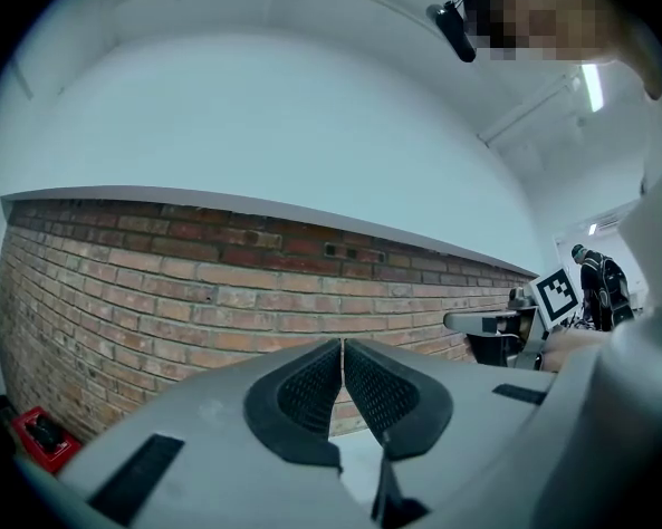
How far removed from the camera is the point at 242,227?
458 millimetres

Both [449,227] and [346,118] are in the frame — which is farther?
[449,227]

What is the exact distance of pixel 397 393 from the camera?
0.202 ft

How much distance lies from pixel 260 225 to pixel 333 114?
1.557 feet

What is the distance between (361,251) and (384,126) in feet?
1.77

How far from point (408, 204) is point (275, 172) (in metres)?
0.41

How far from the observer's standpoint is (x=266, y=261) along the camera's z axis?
464 mm

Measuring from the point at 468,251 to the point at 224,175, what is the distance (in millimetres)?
899

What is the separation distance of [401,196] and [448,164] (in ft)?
1.66

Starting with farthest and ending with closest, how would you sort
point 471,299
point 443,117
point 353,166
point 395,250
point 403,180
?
point 443,117, point 471,299, point 395,250, point 403,180, point 353,166

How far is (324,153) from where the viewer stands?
1.410 feet

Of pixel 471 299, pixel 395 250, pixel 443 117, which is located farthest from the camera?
pixel 443 117

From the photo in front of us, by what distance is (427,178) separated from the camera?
56.9cm

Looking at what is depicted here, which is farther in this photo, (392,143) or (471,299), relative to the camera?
(471,299)

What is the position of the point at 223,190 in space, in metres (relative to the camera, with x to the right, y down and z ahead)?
(-0.244, -0.166, 0.327)

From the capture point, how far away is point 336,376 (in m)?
0.10

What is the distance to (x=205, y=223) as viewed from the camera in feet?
1.39

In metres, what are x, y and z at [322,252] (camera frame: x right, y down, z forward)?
(-0.028, -0.036, 0.522)

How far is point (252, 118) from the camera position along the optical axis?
1.240 feet

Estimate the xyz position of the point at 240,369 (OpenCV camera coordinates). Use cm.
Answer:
(-4.3, 5.0, 6.7)

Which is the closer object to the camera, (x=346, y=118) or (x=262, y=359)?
(x=262, y=359)

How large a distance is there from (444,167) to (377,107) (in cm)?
43.0

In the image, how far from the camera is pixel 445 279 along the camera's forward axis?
68.4cm
